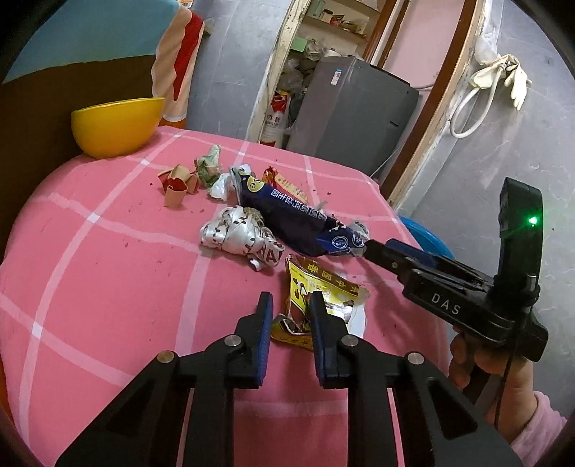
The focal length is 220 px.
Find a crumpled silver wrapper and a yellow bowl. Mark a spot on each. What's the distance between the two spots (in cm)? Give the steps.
Crumpled silver wrapper: at (237, 234), depth ~ 14.3 cm
Yellow bowl: at (115, 126), depth ~ 16.0 cm
Gap in the image plane ~ 19.8 cm
Depth gap = 16.0 - 14.3 = 1.7 cm
Total distance = sqrt(gap in the image plane**2 + depth gap**2) = sqrt(19.8**2 + 1.7**2) = 19.9 cm
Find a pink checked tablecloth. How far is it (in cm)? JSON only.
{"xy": [108, 287], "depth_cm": 10.4}
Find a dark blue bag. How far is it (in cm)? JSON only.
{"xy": [291, 219], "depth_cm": 16.4}
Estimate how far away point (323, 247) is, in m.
0.152
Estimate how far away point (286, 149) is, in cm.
157.6
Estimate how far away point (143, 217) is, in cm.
15.3
